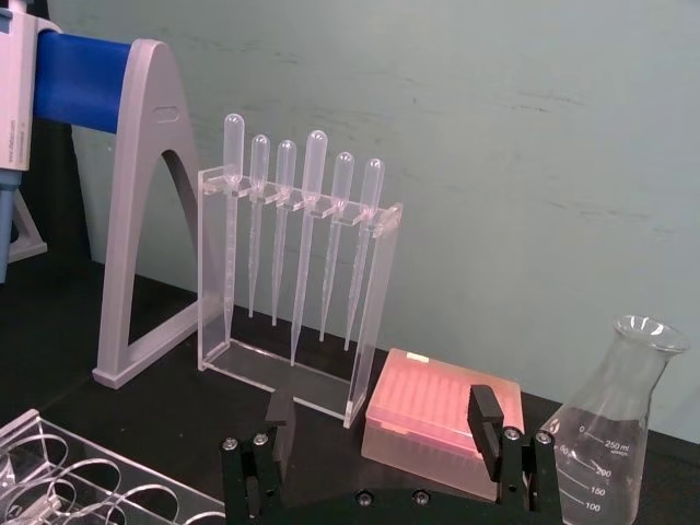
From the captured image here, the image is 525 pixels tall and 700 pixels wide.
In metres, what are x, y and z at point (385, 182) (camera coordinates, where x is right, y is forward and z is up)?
(0.059, 0.694, 0.131)

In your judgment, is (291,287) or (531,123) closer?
(531,123)

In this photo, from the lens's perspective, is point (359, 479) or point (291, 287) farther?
point (291, 287)

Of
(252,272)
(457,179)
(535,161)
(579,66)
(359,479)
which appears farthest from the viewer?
(457,179)

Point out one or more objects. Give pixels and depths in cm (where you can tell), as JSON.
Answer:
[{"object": "pipette stand", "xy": [296, 275]}, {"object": "pink tip box", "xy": [438, 420], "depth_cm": 31.3}, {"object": "conical flask", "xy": [613, 420], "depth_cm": 28.1}]

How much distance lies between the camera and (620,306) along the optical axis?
652mm

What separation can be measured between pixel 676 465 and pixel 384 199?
492mm

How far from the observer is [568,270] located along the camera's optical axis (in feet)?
2.154

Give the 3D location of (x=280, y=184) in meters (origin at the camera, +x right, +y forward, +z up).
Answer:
(-0.051, 0.324, 0.060)

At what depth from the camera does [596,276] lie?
647 mm

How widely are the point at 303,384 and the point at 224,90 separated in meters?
0.543

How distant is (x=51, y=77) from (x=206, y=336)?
248 millimetres

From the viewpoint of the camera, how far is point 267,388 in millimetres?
390

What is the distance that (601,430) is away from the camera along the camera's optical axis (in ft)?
0.931

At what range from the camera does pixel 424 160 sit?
663mm

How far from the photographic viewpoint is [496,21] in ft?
1.865

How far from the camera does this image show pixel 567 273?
0.659 metres

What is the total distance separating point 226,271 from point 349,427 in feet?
0.555
